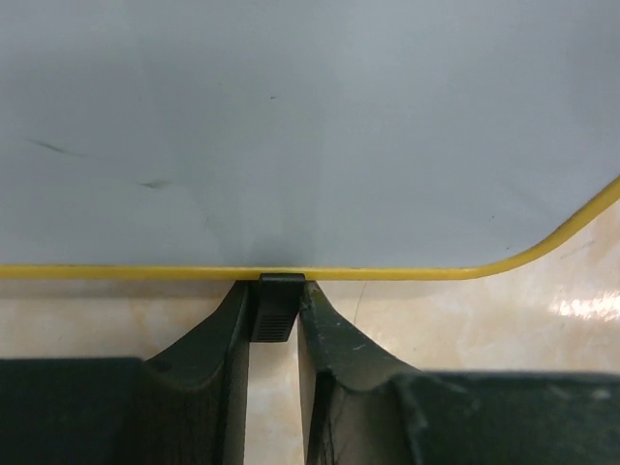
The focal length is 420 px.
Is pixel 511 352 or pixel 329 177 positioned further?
pixel 511 352

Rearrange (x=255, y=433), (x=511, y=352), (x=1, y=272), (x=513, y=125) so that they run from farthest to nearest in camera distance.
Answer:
(x=511, y=352) → (x=255, y=433) → (x=1, y=272) → (x=513, y=125)

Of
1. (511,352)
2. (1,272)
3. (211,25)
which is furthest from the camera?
(511,352)

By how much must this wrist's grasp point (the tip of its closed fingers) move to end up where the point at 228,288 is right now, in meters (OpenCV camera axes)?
(-0.018, 0.001, 0.005)

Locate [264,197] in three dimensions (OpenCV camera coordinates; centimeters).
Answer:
(-1.2, -0.9, 10.7)

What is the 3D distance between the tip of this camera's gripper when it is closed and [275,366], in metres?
0.04

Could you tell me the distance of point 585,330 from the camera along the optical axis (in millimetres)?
197

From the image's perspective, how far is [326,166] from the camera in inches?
3.95

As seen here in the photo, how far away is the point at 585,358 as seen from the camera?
199 mm

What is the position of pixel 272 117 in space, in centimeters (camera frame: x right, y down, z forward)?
(-0.8, -2.4, 8.7)

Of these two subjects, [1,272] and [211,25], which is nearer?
[211,25]

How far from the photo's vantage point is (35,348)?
0.14 meters

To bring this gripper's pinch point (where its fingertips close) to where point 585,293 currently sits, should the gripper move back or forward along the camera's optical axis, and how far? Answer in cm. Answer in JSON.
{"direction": "forward", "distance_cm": 4.7}

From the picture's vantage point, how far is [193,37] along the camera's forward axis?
0.07m

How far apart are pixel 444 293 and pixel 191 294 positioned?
10.2 cm

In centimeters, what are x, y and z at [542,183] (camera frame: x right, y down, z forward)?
(6.2, -1.3, 11.6)

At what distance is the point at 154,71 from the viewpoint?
75 mm

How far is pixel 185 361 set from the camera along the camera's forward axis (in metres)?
0.07

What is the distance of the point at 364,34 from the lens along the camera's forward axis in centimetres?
7.4

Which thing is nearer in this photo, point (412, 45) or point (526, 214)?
point (412, 45)

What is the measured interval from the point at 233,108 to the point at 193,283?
85 mm

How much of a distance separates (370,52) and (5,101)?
0.07 meters

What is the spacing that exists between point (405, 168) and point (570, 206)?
5.7cm

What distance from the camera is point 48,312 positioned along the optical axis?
0.14m

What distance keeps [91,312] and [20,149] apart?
75 mm

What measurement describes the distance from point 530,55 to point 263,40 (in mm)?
51

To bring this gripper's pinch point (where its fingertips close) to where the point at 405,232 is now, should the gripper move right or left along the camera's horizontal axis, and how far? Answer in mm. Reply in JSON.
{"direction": "right", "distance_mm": 41}
